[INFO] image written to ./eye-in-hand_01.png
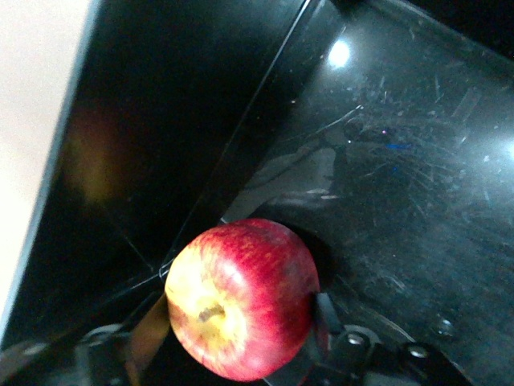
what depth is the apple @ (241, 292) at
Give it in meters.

0.130 m

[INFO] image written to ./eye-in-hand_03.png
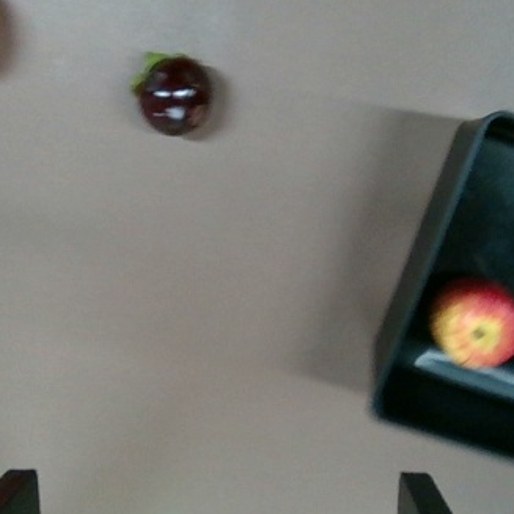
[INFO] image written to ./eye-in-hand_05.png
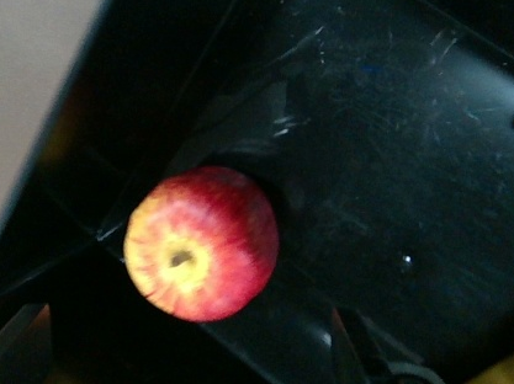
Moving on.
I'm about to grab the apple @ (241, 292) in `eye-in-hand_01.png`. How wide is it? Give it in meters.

0.075 m

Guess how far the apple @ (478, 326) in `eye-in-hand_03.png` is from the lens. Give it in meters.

0.473 m

